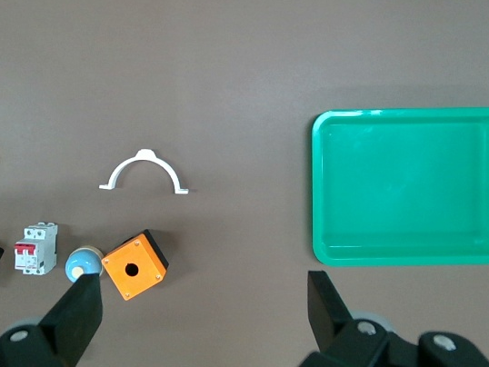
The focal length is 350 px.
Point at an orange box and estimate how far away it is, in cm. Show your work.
Pixel: (137, 264)
Opposite edges: (123, 244), (149, 287)
Apparent size = √((149 − 123)² + (287 − 244)²) = 50 px
Actual size ≈ 8.1 cm
Depth = focal length × actual size / apparent size = 350 × 8.1 / 50 = 56.7 cm
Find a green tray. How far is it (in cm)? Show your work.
Pixel: (412, 184)
Opposite edges: (411, 109), (413, 263)
Apparent size = √((413 − 411)² + (263 − 109)²) = 154 px
Actual size ≈ 26.0 cm
Depth = focal length × actual size / apparent size = 350 × 26.0 / 154 = 59.1 cm
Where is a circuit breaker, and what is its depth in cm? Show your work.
Pixel: (36, 255)
Opposite edges: (35, 224), (35, 274)
Apparent size = 274 − 224 = 50 px
Actual size ≈ 8.1 cm
Depth = focal length × actual size / apparent size = 350 × 8.1 / 50 = 56.7 cm
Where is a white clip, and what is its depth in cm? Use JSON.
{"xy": [145, 153], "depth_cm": 60.2}
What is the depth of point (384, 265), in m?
0.616
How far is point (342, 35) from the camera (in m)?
0.600
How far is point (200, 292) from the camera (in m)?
0.624
